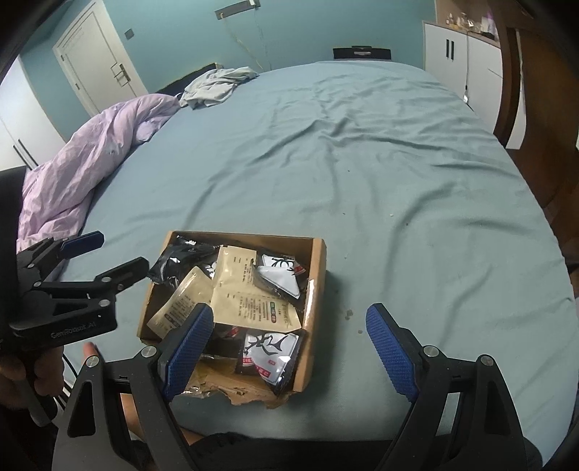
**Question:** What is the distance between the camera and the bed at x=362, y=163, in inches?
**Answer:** Roughly 12.8 inches from the viewpoint.

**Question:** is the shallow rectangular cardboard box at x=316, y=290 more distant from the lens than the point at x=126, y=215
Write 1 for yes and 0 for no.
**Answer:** 0

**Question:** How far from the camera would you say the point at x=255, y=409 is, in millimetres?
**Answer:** Close to 193 millimetres.

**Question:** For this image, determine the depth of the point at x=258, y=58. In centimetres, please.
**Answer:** About 126.7 centimetres.

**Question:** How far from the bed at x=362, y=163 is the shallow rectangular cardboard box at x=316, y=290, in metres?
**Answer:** Roughly 0.244 metres.

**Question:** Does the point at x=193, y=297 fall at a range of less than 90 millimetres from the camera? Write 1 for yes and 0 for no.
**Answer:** 0

